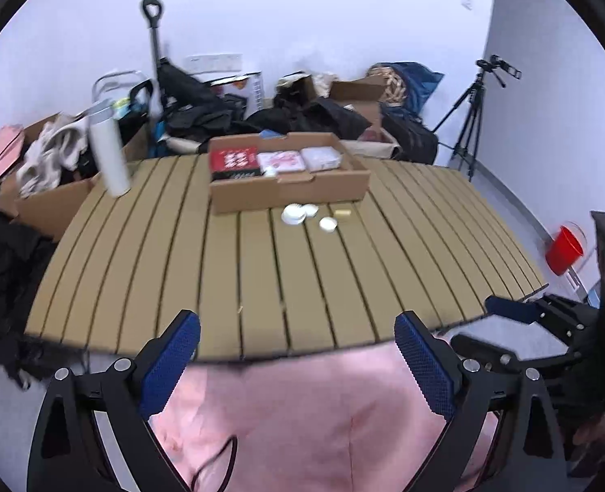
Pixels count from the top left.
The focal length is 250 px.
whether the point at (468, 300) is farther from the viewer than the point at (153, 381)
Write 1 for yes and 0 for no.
1

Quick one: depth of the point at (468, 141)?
approximately 111.0 centimeters

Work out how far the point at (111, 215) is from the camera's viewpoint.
approximately 39.9 centimeters

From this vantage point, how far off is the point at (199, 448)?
approximately 19.5 centimeters

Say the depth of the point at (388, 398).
approximately 22.6 centimeters

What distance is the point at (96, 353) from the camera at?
approximately 22.6 centimeters

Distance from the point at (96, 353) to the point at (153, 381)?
approximately 29.7 centimeters

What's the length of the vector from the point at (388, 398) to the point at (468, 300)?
approximately 24.8 centimeters

